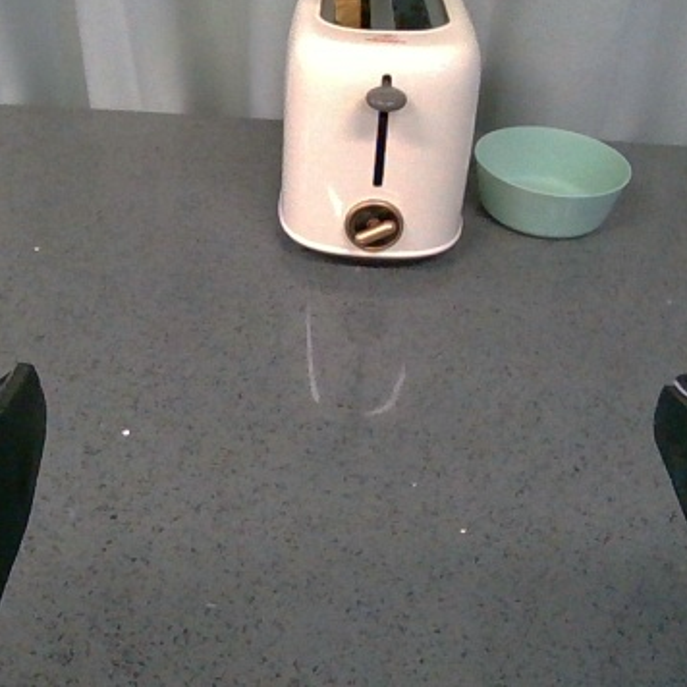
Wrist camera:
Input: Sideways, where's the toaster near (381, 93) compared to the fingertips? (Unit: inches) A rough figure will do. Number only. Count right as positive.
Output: 2
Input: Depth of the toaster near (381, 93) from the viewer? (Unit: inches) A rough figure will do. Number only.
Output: 18
